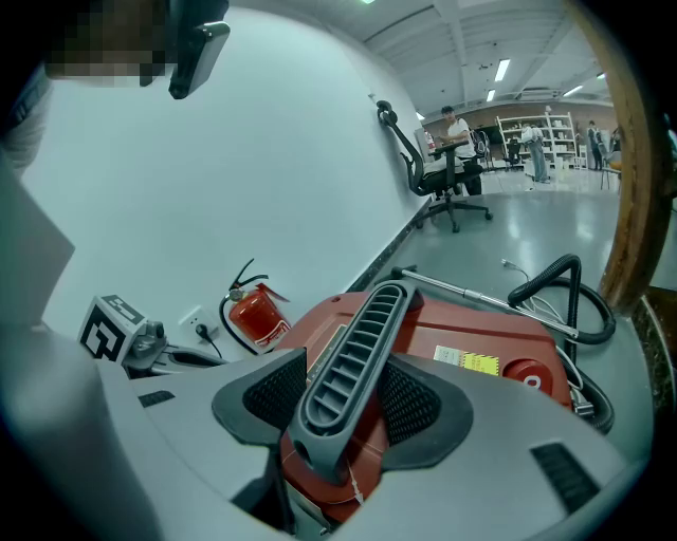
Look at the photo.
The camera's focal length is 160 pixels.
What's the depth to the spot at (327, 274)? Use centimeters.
73.6 centimeters.
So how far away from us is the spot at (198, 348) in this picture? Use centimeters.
I'd estimate 36.7 centimeters.
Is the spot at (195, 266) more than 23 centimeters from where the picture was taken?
Yes.
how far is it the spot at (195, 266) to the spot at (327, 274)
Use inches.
I'd say 20.3 inches.
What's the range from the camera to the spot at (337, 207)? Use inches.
The spot at (337, 207) sits about 30.1 inches away.
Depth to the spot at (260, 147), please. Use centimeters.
Estimated at 48.0 centimeters.
